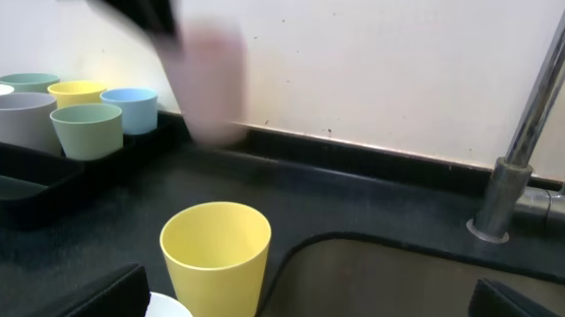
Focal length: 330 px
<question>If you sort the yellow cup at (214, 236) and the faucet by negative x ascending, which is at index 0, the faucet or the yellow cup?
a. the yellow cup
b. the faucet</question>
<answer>b</answer>
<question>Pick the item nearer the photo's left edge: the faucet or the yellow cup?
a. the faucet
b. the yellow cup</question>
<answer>b</answer>
